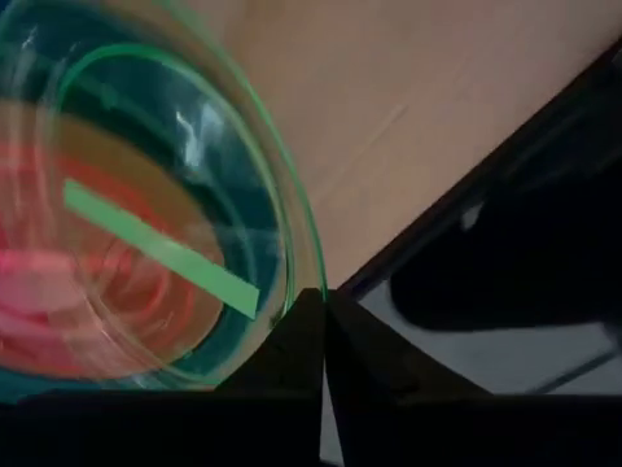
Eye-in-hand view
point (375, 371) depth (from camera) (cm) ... 6.4
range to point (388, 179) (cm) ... 24.1
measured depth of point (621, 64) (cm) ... 20.8
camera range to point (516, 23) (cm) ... 19.6
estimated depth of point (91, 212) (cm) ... 20.7
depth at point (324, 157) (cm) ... 22.7
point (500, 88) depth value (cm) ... 21.4
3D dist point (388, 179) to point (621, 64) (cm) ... 12.1
